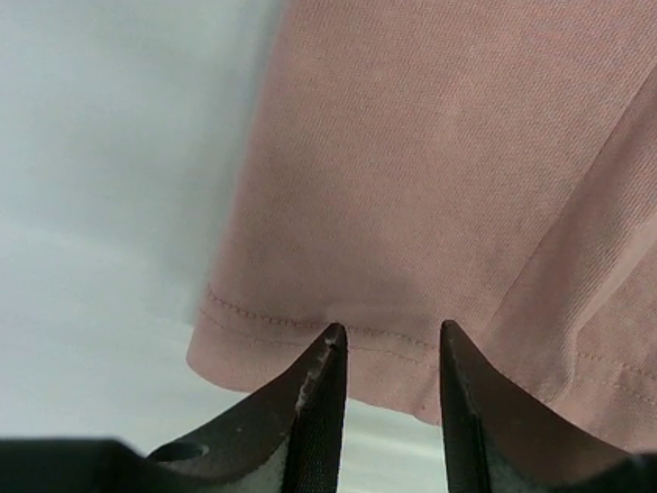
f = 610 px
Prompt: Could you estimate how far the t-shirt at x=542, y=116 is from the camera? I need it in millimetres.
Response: Close to 133 millimetres.

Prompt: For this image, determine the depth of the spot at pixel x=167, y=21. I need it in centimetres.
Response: Close to 13.3 centimetres.

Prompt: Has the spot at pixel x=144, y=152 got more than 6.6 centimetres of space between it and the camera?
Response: Yes

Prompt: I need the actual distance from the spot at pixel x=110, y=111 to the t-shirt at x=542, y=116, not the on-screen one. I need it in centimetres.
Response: About 9.8 centimetres, straight-line.

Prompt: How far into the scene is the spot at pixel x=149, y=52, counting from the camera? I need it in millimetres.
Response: I'd estimate 137 millimetres.

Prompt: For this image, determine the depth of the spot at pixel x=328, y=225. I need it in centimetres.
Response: Around 15.4 centimetres.

